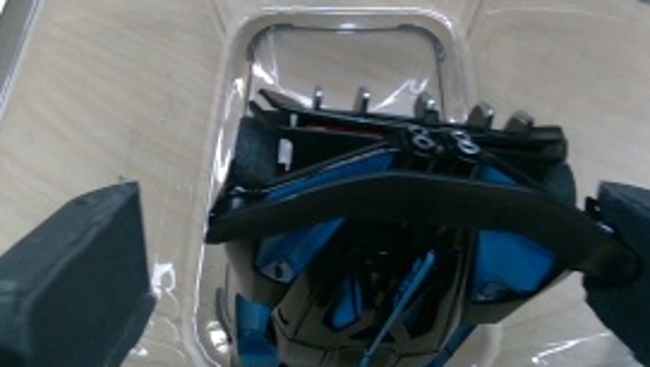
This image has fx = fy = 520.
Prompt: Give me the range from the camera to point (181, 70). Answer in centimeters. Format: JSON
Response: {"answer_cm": 27.8}

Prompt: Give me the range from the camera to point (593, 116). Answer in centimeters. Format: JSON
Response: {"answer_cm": 26.0}

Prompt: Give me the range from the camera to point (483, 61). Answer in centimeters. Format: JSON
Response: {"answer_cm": 27.6}

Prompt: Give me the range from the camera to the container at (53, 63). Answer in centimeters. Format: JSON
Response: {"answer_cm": 28.3}

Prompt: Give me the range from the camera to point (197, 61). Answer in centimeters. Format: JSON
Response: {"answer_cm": 28.0}

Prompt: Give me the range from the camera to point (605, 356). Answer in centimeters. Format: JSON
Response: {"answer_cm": 21.0}

